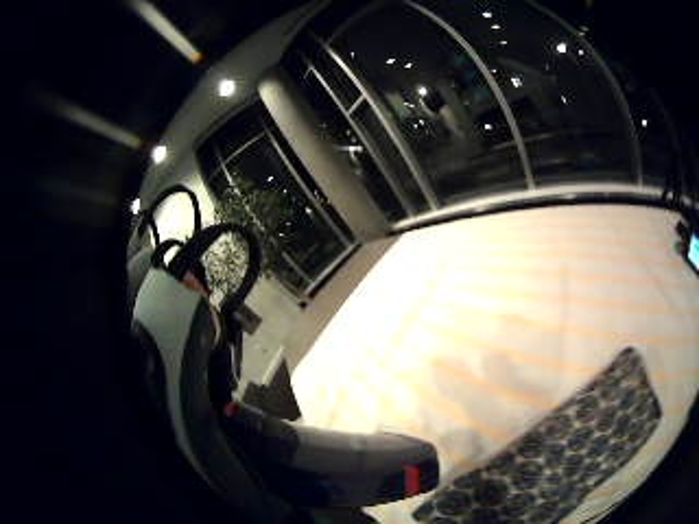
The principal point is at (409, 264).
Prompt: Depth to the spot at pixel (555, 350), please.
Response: roughly 212 mm

